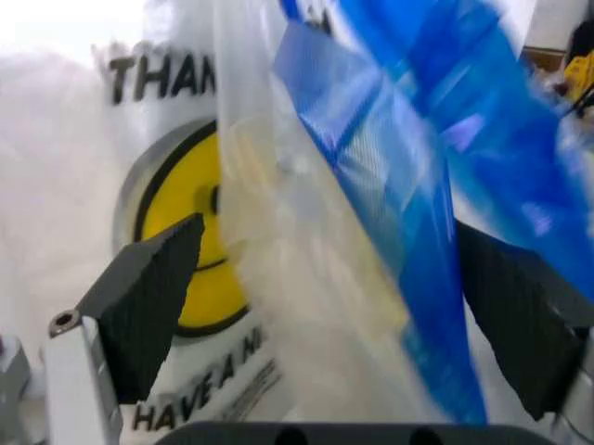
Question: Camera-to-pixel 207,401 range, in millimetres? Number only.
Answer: 220

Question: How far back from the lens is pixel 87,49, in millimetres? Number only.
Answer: 154

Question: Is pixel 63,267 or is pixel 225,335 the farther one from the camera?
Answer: pixel 225,335

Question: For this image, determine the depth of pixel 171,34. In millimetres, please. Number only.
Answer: 168

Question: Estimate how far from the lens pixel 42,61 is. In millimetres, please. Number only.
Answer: 154

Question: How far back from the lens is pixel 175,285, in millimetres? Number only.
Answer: 100

